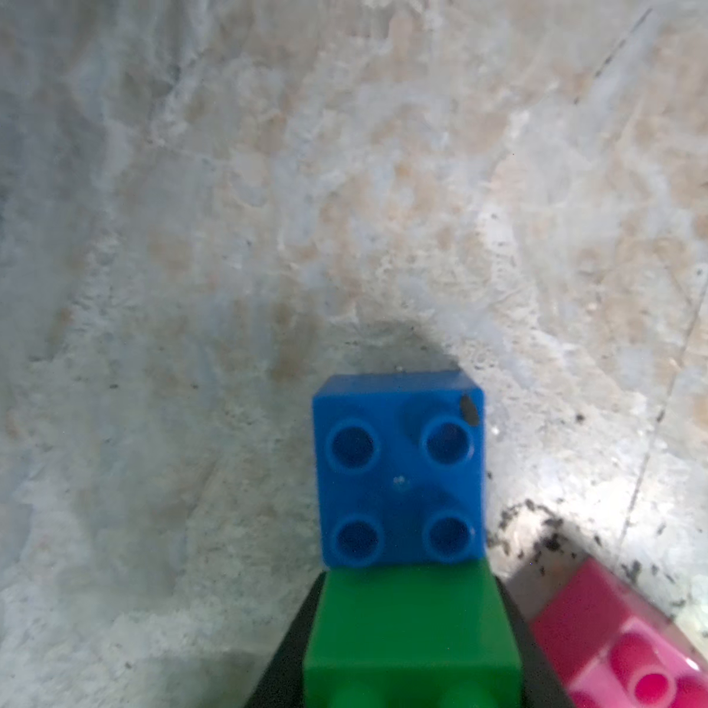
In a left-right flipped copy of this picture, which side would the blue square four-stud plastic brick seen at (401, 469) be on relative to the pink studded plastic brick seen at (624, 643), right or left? Right.
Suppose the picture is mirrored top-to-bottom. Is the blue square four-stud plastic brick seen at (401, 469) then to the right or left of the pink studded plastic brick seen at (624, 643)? Left.
